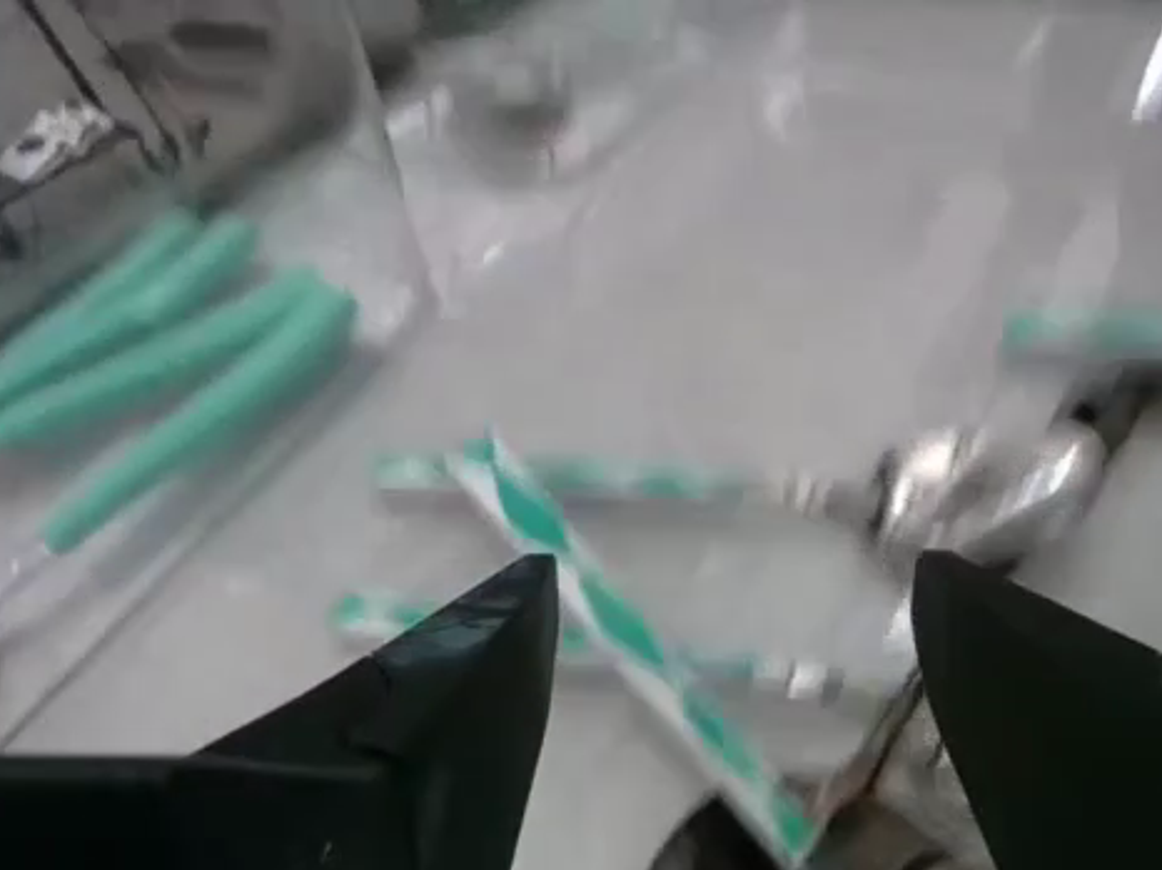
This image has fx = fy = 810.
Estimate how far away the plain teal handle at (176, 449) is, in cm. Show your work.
Physical size: about 11.0 cm
Endpoints: (58, 551), (351, 300)
Size in the image = sqrt((351 - 58)^2 + (551 - 300)^2) = 386 px
Distance = focal length * physical size / size in the image = 810 * 11.0 / 386 = 23.1 cm
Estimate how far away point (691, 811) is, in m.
0.145
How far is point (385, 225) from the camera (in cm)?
32.3
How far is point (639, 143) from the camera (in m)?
0.337
